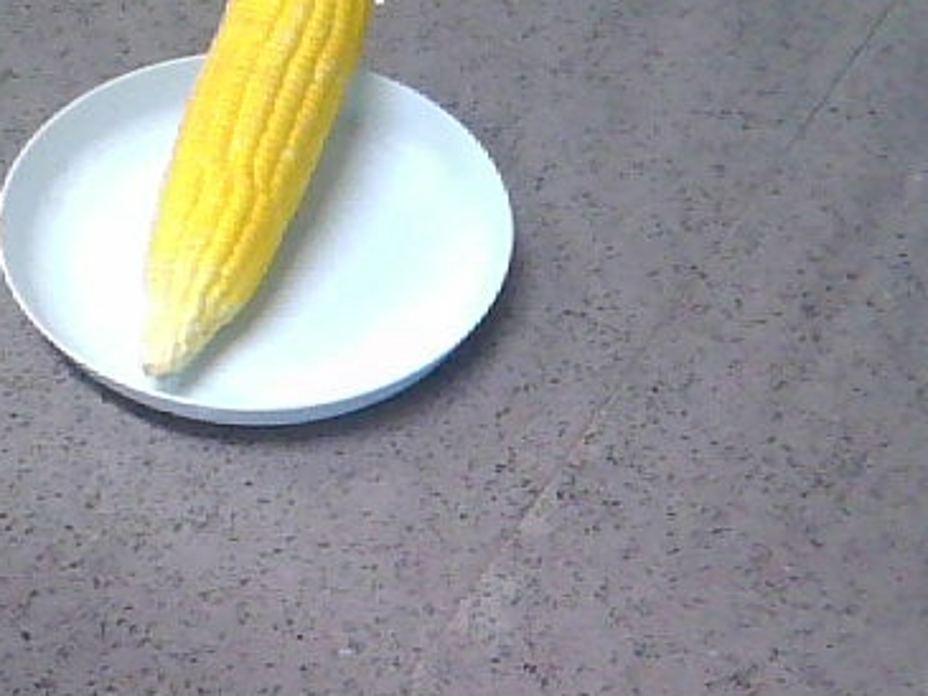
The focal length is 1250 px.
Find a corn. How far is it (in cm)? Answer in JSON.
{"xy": [255, 143], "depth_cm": 42.8}
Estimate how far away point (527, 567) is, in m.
0.394
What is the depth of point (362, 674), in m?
0.369
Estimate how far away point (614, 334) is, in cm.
45.3
